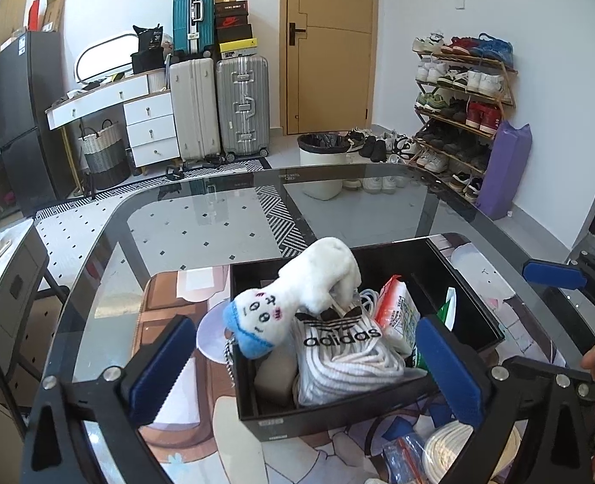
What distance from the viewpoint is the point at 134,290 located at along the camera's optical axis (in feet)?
0.88

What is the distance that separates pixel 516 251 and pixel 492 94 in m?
1.16

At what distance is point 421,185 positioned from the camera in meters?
0.52

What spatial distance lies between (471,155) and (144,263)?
5.301ft

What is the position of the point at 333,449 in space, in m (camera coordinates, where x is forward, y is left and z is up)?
(0.144, -0.024, -0.148)

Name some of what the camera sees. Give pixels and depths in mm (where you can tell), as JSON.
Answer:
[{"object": "glass table", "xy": [222, 221]}, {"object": "bagged cream rope coil", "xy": [458, 449]}, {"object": "white plush toy", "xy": [308, 288], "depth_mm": 149}, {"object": "black box", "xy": [471, 294], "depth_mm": 165}, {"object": "red-topped tissue pack", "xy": [396, 313], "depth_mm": 181}]

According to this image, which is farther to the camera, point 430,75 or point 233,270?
point 430,75

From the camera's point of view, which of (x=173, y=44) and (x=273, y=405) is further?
(x=173, y=44)

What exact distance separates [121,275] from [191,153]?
1590 mm

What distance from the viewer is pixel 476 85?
97.1cm

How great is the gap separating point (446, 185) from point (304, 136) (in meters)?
0.90

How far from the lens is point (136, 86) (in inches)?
48.31

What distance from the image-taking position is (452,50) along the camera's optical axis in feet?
3.29

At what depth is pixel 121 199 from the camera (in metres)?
1.39

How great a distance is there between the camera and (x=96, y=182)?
1486mm

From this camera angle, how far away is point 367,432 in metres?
0.15

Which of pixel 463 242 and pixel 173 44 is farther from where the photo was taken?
pixel 173 44

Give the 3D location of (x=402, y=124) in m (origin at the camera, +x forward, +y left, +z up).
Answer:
(2.014, -0.907, 1.030)
